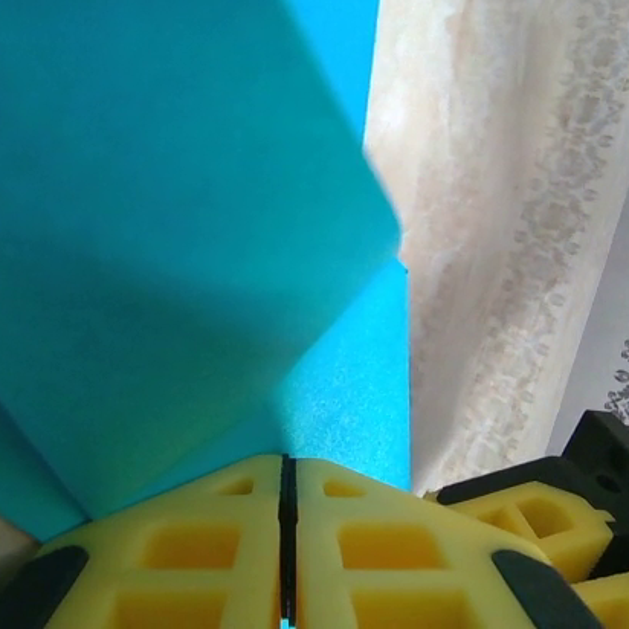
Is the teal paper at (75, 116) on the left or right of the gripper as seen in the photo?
My answer: left.
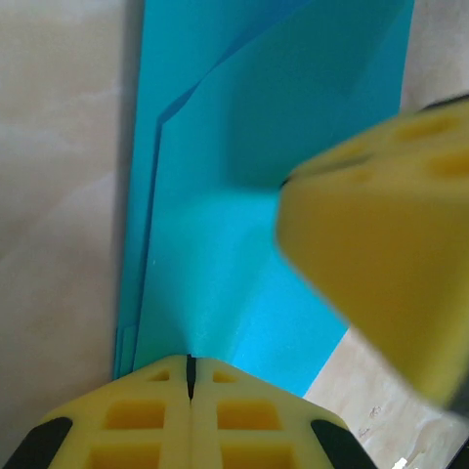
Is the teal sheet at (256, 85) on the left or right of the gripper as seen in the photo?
My answer: right.
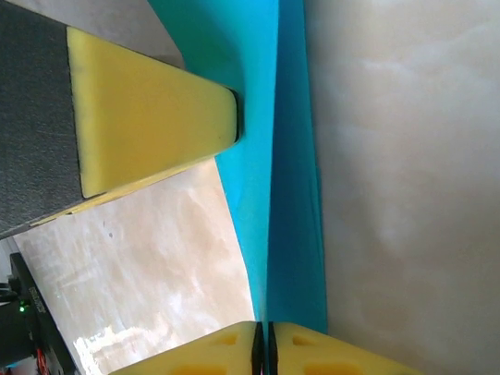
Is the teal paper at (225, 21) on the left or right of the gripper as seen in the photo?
My answer: left.
